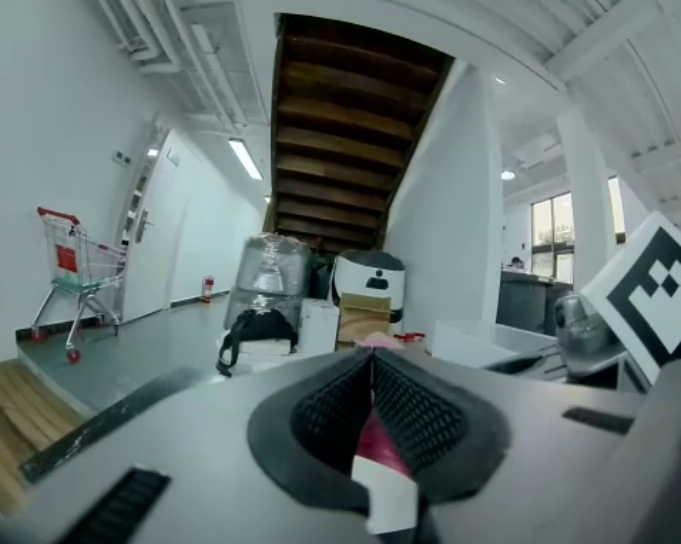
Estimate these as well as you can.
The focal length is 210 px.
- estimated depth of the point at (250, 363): 1.070 metres
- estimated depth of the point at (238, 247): 4.623 metres
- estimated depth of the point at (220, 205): 3.421 metres
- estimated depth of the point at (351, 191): 2.153 metres
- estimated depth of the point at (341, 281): 1.563 metres
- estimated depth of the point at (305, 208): 2.349 metres
